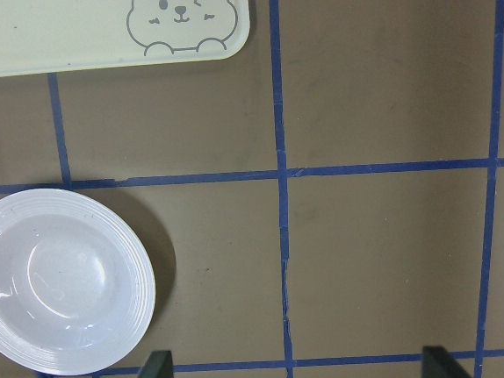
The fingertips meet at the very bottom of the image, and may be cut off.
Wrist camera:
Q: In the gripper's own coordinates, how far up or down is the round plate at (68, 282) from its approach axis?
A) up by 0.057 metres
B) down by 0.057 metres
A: B
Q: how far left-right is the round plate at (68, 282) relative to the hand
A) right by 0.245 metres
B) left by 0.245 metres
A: B
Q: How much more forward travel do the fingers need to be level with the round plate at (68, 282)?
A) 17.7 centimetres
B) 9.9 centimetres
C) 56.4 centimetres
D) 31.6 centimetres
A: D
